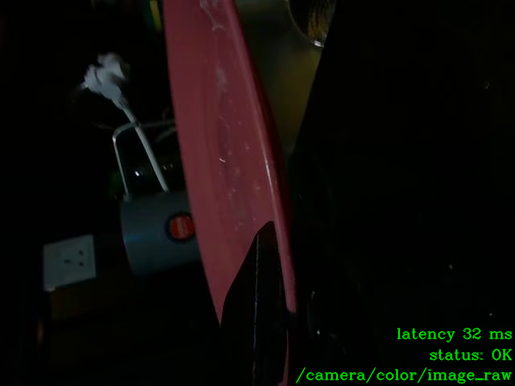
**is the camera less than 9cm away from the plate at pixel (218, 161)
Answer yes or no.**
No

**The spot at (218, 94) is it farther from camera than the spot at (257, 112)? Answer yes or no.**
Yes

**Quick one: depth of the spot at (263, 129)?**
7.3cm

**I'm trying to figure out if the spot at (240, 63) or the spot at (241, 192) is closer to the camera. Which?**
The spot at (240, 63)

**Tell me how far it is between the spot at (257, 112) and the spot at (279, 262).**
3.6cm

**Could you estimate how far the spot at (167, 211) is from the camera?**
46.5cm

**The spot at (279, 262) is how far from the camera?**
7.9cm

